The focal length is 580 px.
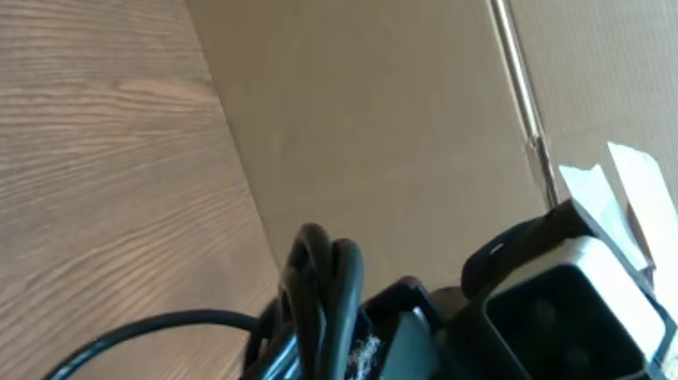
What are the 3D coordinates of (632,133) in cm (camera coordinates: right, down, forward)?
(38.8, -7.5, 77.8)

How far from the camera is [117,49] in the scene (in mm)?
689

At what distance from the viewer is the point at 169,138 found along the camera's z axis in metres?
0.741

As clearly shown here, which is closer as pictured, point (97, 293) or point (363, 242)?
point (97, 293)

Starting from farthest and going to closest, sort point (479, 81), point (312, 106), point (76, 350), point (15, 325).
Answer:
point (312, 106), point (479, 81), point (76, 350), point (15, 325)

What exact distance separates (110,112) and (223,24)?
0.986 ft

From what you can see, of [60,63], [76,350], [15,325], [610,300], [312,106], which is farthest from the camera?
[312,106]

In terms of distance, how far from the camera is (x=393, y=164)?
86.5 centimetres

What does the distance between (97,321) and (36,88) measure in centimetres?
22.8

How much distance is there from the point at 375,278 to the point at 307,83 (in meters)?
0.316

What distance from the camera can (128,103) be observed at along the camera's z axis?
0.679m

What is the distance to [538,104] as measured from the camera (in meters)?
0.799

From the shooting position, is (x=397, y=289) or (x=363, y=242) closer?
(x=397, y=289)

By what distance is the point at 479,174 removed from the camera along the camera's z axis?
83.8 cm

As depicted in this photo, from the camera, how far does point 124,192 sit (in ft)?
2.064

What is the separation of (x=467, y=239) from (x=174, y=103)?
0.457 meters

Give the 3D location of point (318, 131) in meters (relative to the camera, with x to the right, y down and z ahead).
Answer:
(-0.031, -0.087, 0.881)

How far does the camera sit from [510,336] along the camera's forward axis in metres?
0.206

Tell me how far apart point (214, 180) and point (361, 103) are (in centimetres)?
24.0

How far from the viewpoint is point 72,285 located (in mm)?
521

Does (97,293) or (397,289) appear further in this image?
(97,293)

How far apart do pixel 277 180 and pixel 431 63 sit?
0.293 meters

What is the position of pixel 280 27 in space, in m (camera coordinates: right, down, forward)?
(-0.086, -0.238, 0.863)
